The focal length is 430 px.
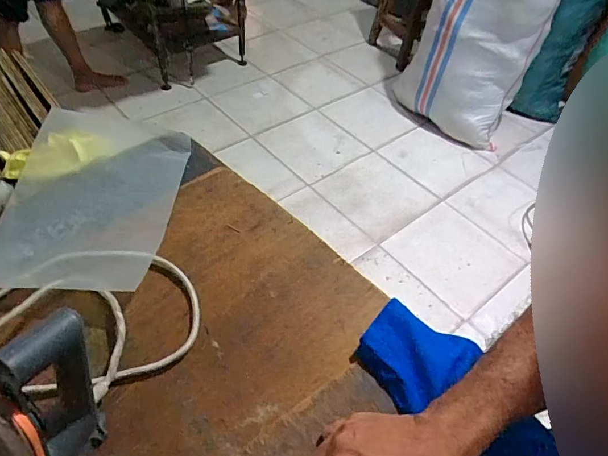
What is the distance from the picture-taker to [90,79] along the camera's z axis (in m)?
2.191

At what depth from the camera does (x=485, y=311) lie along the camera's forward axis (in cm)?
147.6

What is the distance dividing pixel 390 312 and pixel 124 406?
294mm

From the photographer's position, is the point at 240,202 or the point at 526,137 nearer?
the point at 240,202

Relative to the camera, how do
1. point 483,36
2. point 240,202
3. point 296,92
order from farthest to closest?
point 296,92, point 483,36, point 240,202

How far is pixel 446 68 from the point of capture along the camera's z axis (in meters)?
1.965

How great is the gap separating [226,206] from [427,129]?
1753mm

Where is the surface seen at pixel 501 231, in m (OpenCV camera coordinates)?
(0.807, 0.015, 1.766)

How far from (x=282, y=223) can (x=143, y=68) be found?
2073mm

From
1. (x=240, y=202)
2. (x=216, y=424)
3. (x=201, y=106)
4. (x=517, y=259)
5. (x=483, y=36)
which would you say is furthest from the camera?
(x=201, y=106)

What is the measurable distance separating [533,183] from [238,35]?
5.777 feet

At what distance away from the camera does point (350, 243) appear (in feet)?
5.390

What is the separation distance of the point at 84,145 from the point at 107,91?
191.4cm

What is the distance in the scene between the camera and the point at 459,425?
31.7 centimetres

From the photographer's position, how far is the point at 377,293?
1.665 ft

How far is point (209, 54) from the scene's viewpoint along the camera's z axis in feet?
7.559

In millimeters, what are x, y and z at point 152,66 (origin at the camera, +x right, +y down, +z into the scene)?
(-810, -865, 2247)

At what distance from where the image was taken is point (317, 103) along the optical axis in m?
2.454

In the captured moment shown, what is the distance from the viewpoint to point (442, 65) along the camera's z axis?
1986 mm

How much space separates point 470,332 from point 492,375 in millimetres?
1187

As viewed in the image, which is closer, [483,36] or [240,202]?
[240,202]

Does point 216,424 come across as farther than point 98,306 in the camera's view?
No

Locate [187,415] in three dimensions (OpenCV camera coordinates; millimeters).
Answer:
(-112, 181, 406)
